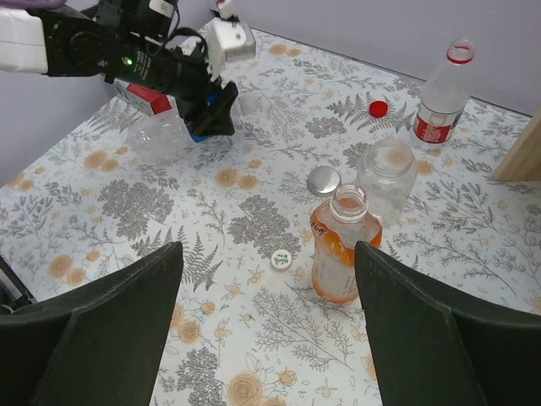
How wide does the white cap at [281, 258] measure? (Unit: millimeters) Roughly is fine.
30 mm
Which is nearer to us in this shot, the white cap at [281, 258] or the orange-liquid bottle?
The orange-liquid bottle
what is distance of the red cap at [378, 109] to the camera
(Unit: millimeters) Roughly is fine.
587 mm
